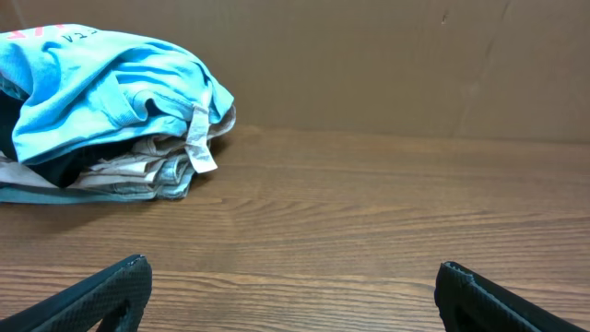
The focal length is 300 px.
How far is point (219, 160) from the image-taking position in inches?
19.41

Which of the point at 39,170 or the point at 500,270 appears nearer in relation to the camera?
the point at 39,170

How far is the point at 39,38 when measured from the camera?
0.953ft

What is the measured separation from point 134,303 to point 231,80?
0.527 metres

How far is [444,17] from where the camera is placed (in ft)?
1.667

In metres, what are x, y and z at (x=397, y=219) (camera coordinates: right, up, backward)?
(0.132, -0.069, -0.389)

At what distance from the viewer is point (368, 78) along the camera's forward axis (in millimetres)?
566

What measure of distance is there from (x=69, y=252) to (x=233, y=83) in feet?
1.240

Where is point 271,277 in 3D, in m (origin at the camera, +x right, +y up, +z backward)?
(-0.024, -0.110, -0.298)

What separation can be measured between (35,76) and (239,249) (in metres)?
0.257

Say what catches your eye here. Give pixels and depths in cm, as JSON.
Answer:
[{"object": "brown cardboard wall", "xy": [396, 55], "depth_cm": 54.3}]

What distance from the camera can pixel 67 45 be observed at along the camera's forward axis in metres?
0.293

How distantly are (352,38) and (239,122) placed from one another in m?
0.270

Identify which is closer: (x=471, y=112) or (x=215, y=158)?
(x=215, y=158)

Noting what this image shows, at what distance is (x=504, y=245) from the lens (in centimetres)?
35.8

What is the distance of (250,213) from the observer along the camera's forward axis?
0.381m

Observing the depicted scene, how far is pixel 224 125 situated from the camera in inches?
19.50

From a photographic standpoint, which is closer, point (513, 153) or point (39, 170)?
point (39, 170)
